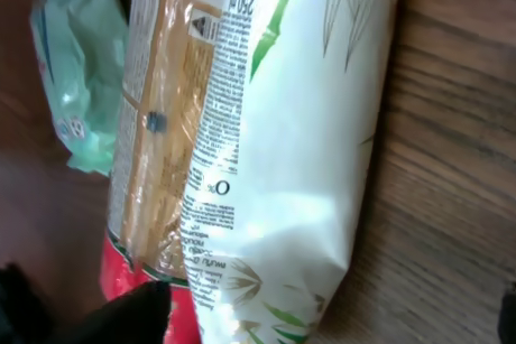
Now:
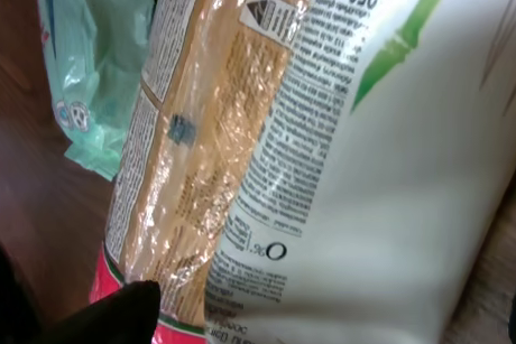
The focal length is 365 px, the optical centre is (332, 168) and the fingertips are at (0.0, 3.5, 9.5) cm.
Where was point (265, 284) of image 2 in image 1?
[220, 215]
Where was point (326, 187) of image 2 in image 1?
[246, 134]
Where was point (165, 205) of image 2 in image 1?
[151, 183]
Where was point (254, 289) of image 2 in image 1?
[213, 221]
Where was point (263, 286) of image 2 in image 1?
[219, 217]
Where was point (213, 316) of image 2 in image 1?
[187, 246]
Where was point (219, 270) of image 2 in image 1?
[187, 210]
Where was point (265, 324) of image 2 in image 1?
[224, 245]
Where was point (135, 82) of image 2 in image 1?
[118, 93]
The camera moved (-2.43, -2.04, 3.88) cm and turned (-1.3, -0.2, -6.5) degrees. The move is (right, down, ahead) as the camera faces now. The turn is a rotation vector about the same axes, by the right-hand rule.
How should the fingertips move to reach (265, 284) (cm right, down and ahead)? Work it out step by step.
Same point in image 1: (220, 215)
Lens distortion: small
With the camera's turn undone = (220, 215) rotated by (1.3, 0.2, 6.5) degrees = (218, 194)
Disparity in y = 194 − 284 = -90 px
Pixels from centre = 194 − 168 = 26 px
Depth = (focal length × move down − pixels from centre × move ahead) ÷ disparity = (365 × (-2.04) − 26 × 3.88) ÷ (-90) = (-744.6 − 100.88) ÷ (-90) = -845.48 ÷ (-90) = 9.4 cm
Right of the camera = (x − centre x) × depth ÷ focal length = (265 − 332) × 9.4 ÷ 365 = -1.7 cm
Down from the camera = (y − centre y) × depth ÷ focal length = (284 − 168) × 9.4 ÷ 365 = 3.0 cm
From the fingertips = (right, down, depth) − fingertips = (-1.7, 3.0, 9.4) − (0.0, 3.5, 9.5) = (-1.7, -0.5, -0.1) cm
Between the fingers? yes
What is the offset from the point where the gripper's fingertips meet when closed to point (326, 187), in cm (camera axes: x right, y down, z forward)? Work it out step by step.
Same point in image 1: (246, 134)
Lens distortion: small
With the camera's turn undone = (246, 134) rotated by (1.3, 0.2, 6.5) degrees = (252, 116)
Disparity in x = 252 − 326 = -74 px
Pixels from centre = 252 − 332 = -80 px
Depth = (focal length × move right − pixels from centre × move ahead) ÷ disparity = (365 × (-2.43) − (-80) × 3.88) ÷ (-74) = (-886.95 − (-310.4)) ÷ (-74) = -576.55 ÷ (-74) = 7.8 cm
Right of the camera = (x − centre x) × depth ÷ focal length = (326 − 332) × 7.8 ÷ 365 = -0.1 cm
Down from the camera = (y − centre y) × depth ÷ focal length = (187 − 168) × 7.8 ÷ 365 = 0.4 cm
From the fingertips = (right, down, depth) − fingertips = (-0.1, 0.4, 7.8) − (0.0, 3.5, 9.5) = (-0.1, -3.1, -1.7) cm
Between the fingers? no
